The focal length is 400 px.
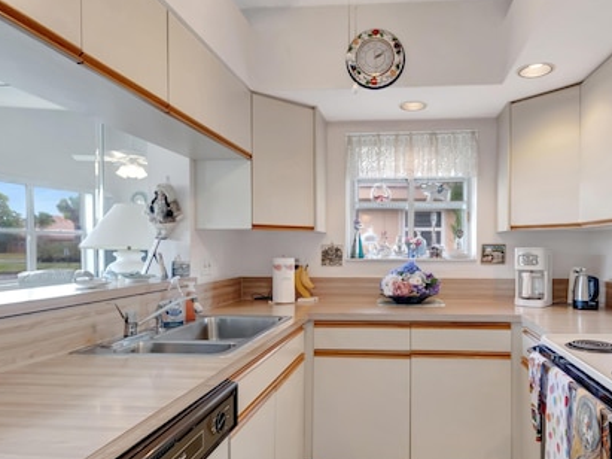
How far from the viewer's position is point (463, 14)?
201 centimetres

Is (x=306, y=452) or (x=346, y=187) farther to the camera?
(x=346, y=187)

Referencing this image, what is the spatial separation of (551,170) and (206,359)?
196cm

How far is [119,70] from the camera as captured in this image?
1304 mm

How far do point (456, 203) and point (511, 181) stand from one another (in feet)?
1.79

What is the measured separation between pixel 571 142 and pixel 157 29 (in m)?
1.99

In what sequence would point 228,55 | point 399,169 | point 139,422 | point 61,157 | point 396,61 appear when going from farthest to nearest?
point 61,157
point 399,169
point 228,55
point 396,61
point 139,422

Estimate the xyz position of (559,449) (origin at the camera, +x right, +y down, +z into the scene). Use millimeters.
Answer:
(835, 725, 1163)

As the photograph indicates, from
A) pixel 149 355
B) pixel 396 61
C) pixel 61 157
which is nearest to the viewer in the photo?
pixel 149 355

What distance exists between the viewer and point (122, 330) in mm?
1777

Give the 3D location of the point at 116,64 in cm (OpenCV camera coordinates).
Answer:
(-54, -48, 129)

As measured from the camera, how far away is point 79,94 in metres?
1.46

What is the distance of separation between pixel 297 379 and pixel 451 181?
1.72 metres

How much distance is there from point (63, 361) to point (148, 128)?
96 cm

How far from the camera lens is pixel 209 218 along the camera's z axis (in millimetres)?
2413

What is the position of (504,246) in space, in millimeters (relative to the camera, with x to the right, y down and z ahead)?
(1375, 116, 2535)

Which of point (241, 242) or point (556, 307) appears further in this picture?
point (241, 242)

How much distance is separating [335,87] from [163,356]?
1570 millimetres

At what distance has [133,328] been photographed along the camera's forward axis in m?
1.75

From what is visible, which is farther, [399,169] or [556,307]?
[399,169]

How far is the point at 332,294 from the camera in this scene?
2.79 metres

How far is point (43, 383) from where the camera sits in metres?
1.15

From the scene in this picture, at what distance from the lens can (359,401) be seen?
2121mm
